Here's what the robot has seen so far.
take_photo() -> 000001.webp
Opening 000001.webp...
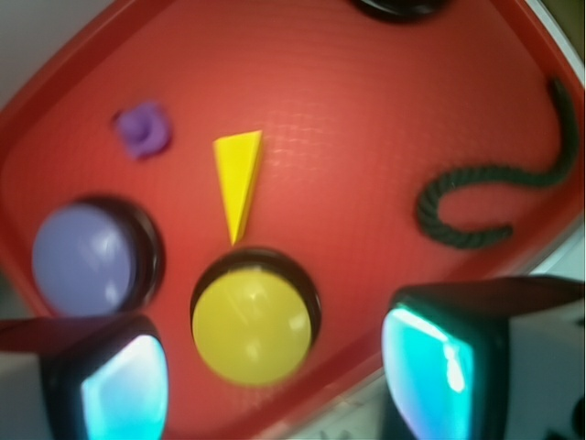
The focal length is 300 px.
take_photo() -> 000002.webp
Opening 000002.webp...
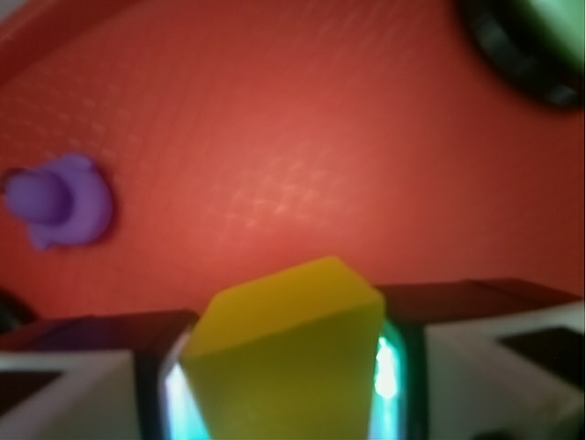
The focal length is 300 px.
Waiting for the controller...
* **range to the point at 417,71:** 4.4 inches
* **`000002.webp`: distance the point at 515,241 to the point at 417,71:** 2.9 inches
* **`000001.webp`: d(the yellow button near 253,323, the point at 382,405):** 4.6 inches
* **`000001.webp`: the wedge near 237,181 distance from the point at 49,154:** 6.1 inches
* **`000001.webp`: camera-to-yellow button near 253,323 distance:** 7.0 inches
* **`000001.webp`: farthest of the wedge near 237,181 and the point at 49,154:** the point at 49,154
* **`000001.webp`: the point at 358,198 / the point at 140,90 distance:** 6.7 inches
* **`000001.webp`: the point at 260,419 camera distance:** 8.3 inches
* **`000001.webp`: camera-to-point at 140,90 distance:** 8.1 inches
